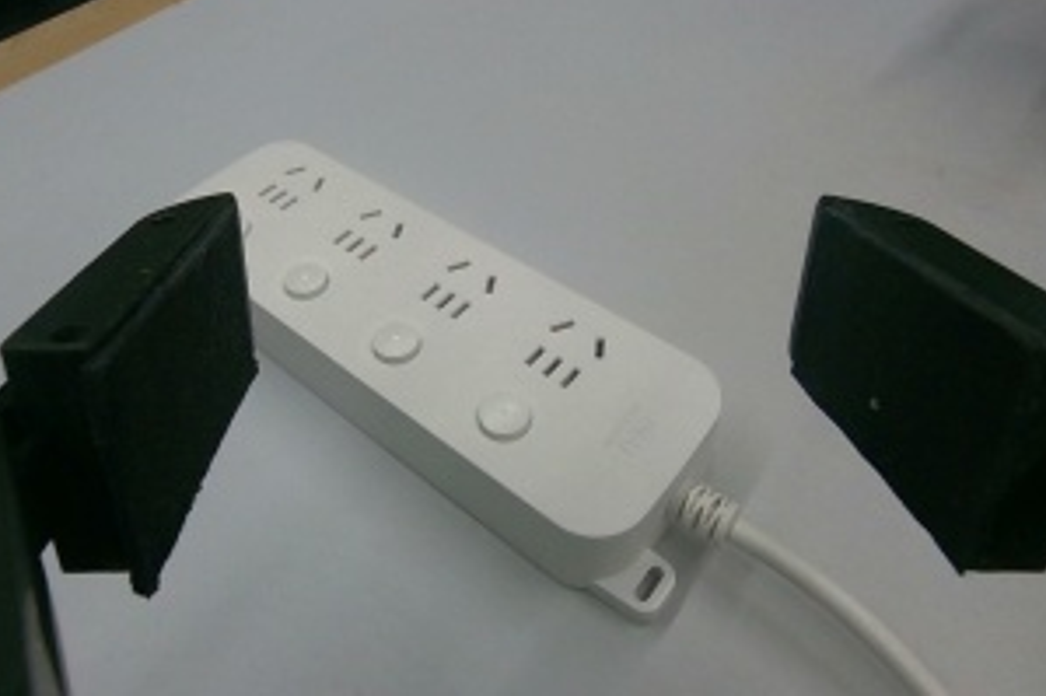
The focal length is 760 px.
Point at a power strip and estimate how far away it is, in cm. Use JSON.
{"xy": [536, 407], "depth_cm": 21.4}
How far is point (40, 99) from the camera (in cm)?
40.7
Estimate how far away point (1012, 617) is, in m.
0.194
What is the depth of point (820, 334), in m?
0.102
